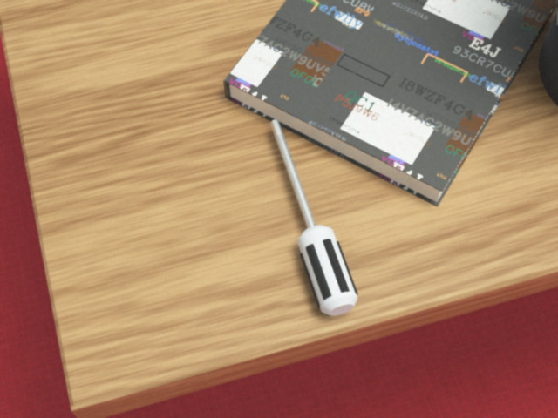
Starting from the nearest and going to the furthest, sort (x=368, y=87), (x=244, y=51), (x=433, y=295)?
(x=433, y=295)
(x=368, y=87)
(x=244, y=51)

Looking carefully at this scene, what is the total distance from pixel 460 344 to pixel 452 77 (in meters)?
0.717

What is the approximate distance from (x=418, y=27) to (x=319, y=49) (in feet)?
0.191

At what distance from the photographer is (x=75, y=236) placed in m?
0.458

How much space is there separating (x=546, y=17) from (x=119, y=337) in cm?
29.4

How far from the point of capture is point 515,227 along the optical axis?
1.499 ft

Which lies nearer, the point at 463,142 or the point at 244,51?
the point at 463,142

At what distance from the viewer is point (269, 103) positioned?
1.550 feet

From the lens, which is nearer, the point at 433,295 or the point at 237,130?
the point at 433,295

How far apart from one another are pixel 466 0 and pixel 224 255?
20.4 cm

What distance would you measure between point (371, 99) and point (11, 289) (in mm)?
834

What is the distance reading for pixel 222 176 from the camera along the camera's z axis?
0.473 m

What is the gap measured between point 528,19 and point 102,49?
0.245 meters

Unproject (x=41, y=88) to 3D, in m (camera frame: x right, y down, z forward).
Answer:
(-0.136, -0.069, 0.501)

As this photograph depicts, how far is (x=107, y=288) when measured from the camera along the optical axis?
444 millimetres

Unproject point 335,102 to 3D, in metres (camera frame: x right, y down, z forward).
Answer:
(0.030, -0.058, 0.472)

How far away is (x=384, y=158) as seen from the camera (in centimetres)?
45.6

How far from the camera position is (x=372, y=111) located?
46.9 cm

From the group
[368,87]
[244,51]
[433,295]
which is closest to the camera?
[433,295]

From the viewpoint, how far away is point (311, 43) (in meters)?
0.490

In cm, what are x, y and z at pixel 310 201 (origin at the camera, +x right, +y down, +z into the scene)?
(1.7, -0.4, 46.5)

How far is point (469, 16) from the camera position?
498mm
